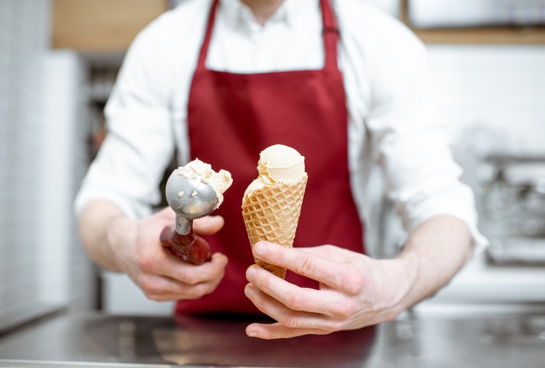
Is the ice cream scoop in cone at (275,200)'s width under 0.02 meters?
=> No.
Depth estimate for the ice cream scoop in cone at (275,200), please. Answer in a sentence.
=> Its depth is about 0.832 meters.
